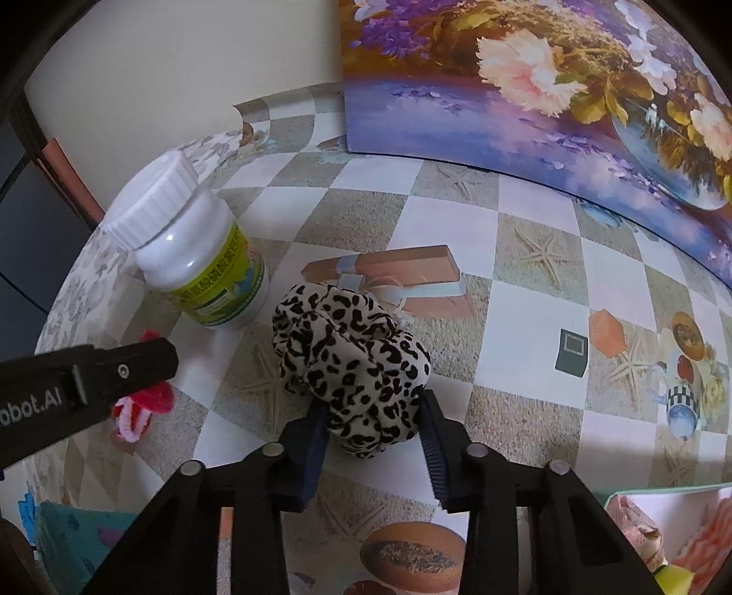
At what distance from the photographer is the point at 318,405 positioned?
0.345 feet

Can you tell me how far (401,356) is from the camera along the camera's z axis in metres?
0.113

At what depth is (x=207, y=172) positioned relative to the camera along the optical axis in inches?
10.85

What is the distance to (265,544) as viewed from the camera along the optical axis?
0.140 ft

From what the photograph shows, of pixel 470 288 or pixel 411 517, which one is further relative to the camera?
pixel 470 288

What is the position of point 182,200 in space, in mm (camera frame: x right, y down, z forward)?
(-78, -51, 90)

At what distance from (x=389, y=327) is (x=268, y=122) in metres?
0.323

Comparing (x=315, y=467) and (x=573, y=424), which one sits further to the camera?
(x=573, y=424)

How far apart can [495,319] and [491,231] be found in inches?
2.59

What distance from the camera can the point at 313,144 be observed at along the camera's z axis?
0.842 feet

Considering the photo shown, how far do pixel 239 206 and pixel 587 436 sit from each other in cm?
30.9

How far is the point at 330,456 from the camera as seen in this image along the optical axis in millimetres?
123

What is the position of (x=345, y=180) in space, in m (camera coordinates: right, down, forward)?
(-0.021, -0.119, 0.214)

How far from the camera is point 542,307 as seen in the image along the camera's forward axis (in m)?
0.140

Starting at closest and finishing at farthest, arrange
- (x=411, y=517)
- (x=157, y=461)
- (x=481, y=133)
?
(x=411, y=517), (x=157, y=461), (x=481, y=133)

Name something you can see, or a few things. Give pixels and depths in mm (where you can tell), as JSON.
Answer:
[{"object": "checkered tablecloth", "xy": [526, 321], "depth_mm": 138}, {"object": "white pill bottle", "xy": [197, 256], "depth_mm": 108}, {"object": "flower painting", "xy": [549, 83]}]

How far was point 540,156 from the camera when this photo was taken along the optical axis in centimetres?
16.8

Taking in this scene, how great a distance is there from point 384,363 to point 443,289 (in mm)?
67
